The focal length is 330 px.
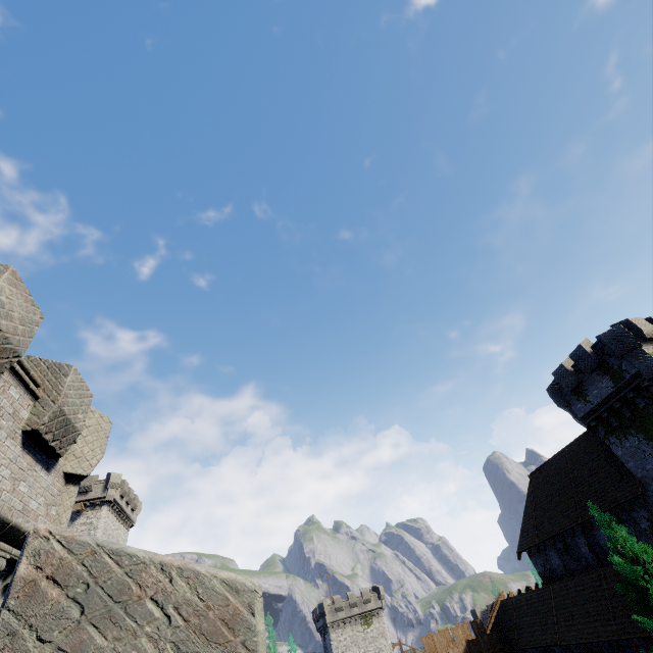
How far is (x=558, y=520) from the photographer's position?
27.6 metres

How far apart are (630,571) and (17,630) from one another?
24617 mm

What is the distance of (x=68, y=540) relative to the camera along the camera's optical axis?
1.79 meters

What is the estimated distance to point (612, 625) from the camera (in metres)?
20.8

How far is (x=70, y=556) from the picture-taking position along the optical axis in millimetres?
1745

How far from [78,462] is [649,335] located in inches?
1237

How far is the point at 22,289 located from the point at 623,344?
29.6 meters

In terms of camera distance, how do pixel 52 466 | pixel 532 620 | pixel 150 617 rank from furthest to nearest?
pixel 532 620 → pixel 52 466 → pixel 150 617

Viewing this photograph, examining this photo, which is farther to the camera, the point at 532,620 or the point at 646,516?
the point at 532,620

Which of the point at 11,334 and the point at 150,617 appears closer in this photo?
the point at 150,617

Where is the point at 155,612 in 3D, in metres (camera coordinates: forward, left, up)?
(1.63, 0.85, -1.43)

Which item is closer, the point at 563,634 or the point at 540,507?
the point at 563,634

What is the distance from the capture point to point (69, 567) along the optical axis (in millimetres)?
1711

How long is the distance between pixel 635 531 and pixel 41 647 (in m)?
32.9

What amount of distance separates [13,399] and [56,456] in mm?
1920

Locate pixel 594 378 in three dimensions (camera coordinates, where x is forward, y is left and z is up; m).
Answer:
(23.47, -19.25, -3.70)

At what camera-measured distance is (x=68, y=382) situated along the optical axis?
8.01 meters

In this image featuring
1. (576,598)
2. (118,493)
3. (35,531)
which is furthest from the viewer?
(118,493)

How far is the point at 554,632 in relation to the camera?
25078 mm

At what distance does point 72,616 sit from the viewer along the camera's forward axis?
1.58 metres

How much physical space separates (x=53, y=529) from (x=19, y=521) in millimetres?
7492

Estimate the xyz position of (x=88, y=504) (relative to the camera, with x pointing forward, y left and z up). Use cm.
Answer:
(3891, 2839, -2122)

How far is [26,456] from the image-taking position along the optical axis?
7094 millimetres
